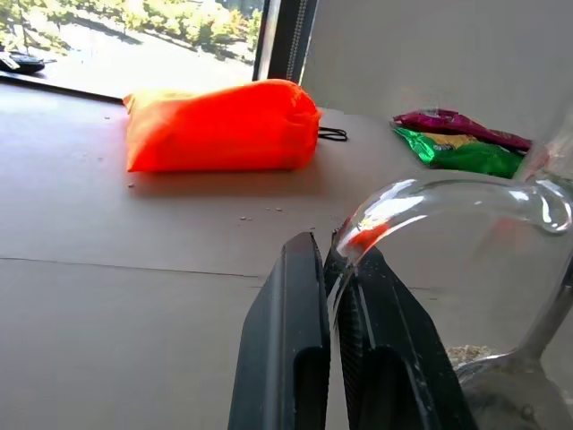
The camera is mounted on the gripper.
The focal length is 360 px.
The 3D distance between point (329, 18) and point (92, 184) comes to 552 millimeters.
From where the picture was taken, point (329, 18) is about 642 millimeters away.
The range from the camera to point (320, 162) is 385 millimeters.
